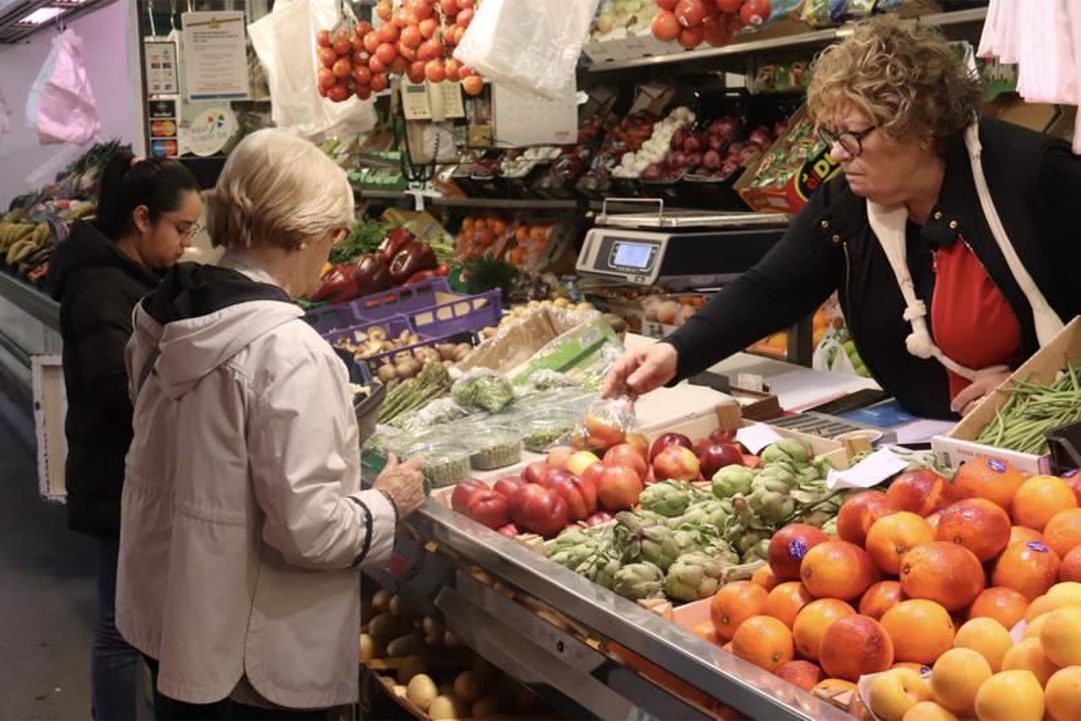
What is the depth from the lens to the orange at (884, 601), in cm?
169.8
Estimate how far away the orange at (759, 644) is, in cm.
170.1
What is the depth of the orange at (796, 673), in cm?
164.6
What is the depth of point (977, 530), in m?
1.682
